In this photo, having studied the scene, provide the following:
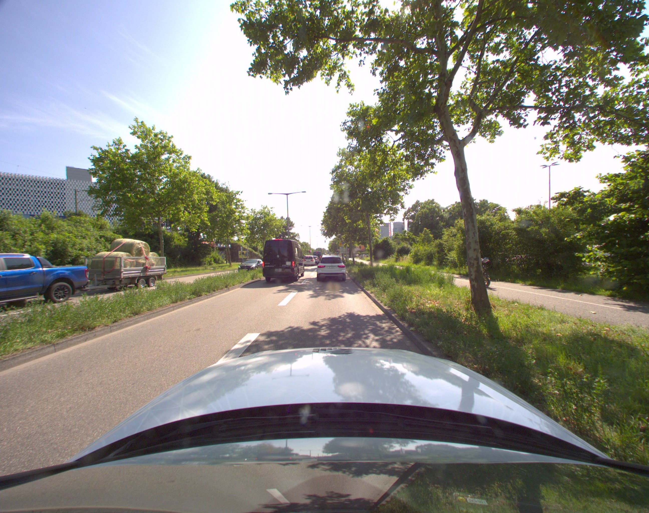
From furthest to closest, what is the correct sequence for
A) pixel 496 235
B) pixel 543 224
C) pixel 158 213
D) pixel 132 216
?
pixel 158 213 → pixel 132 216 → pixel 496 235 → pixel 543 224

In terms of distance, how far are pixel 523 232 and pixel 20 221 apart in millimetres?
42202

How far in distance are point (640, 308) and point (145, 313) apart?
41.6ft

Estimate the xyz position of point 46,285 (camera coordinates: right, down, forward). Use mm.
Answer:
(-10100, 1061, 8673)

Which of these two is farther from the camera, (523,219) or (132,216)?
(132,216)

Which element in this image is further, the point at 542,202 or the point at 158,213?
the point at 158,213

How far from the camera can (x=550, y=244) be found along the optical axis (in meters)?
11.5

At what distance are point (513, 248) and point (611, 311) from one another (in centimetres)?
962

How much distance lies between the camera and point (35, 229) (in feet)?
76.1

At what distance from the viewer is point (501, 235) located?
1456cm

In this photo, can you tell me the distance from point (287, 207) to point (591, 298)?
3008cm

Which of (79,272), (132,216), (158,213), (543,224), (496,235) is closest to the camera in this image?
(79,272)

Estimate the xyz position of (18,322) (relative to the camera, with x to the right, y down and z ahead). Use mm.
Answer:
(-4938, 1060, 3866)

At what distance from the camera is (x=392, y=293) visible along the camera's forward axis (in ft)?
23.6

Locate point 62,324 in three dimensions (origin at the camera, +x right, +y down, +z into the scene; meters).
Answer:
(-5.10, 1.31, 4.64)

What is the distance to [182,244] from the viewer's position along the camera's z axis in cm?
4679

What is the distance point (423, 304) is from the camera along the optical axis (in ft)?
21.9

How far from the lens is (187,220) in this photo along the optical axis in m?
24.5

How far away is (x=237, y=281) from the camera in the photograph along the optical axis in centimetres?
1269

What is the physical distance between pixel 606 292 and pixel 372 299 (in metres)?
7.98

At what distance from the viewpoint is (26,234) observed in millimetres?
22209

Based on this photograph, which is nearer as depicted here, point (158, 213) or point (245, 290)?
point (245, 290)

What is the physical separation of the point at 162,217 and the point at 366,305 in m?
24.1
